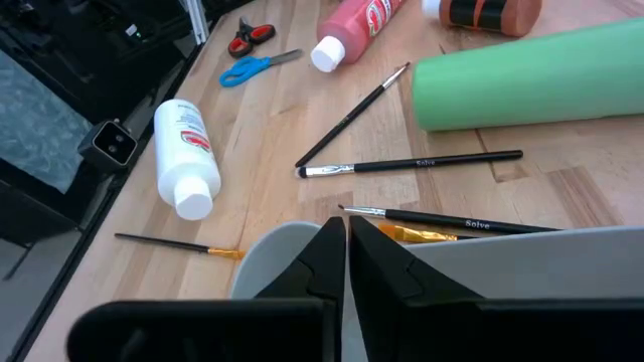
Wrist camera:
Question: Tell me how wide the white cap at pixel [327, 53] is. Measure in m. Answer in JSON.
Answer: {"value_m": 0.033}

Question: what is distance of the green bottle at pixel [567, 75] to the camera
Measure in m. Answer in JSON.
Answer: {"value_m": 0.178}

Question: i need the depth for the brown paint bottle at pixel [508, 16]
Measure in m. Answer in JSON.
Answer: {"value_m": 0.254}

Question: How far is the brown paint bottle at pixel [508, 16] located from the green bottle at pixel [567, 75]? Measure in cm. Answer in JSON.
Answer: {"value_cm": 10.5}

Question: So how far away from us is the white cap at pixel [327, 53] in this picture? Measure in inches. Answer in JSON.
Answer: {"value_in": 12.4}

